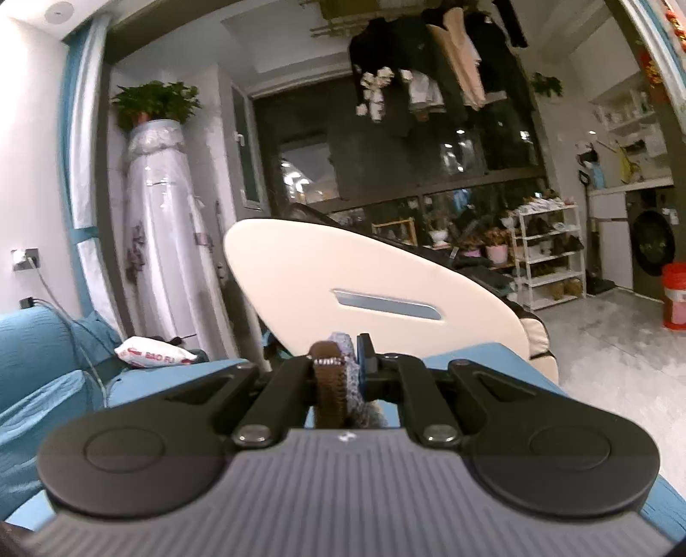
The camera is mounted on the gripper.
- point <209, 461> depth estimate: 48 mm
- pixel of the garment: <330, 386>
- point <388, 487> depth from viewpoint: 44 mm
